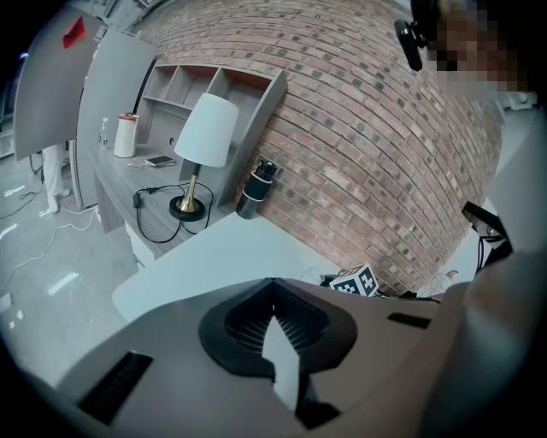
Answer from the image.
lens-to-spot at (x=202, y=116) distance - 24 cm
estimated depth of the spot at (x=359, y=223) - 53 cm
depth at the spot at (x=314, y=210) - 57 cm
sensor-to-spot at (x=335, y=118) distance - 42 cm
